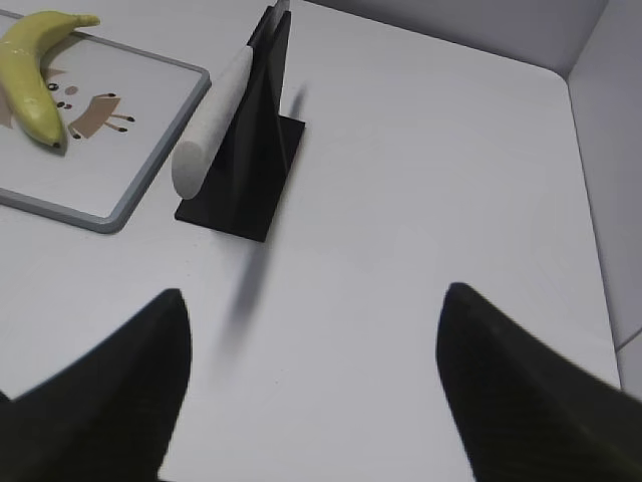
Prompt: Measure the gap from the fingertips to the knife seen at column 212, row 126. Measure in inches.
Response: 7.5 in in a straight line.

